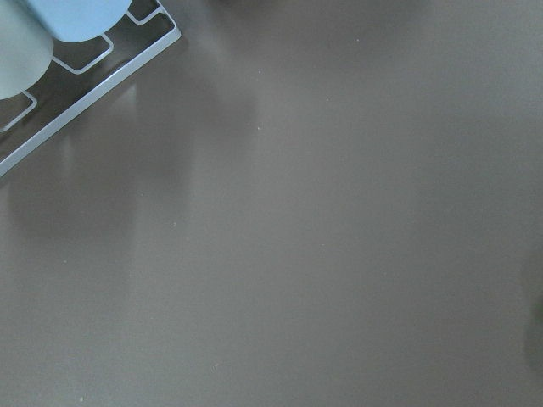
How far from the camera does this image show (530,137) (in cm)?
32.8

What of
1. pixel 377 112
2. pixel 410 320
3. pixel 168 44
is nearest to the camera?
pixel 410 320

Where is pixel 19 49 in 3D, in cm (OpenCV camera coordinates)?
(-17.5, -10.8, 27.1)

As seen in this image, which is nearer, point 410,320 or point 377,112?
point 410,320

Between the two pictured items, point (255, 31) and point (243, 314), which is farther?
point (255, 31)

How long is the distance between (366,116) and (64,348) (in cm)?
33.2

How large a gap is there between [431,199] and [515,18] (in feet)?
0.59

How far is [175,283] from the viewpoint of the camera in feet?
1.12

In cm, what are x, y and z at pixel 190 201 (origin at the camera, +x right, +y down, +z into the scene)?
(-7.2, -0.4, 34.9)

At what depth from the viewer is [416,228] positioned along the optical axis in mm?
328

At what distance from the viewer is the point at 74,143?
1.205 feet

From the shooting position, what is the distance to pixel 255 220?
13.45 inches

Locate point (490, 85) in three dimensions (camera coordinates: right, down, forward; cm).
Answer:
(18.8, -10.4, 33.7)

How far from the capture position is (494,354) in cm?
30.9

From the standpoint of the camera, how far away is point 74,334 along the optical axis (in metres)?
0.34

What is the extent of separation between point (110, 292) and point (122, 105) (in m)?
0.17

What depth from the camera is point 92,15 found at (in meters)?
0.28

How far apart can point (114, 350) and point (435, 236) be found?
0.29m

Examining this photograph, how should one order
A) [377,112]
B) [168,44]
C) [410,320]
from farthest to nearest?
[168,44], [377,112], [410,320]

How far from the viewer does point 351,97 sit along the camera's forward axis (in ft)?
1.14

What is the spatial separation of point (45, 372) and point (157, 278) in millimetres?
127

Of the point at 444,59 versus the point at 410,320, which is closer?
the point at 410,320

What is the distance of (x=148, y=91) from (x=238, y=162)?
0.11m
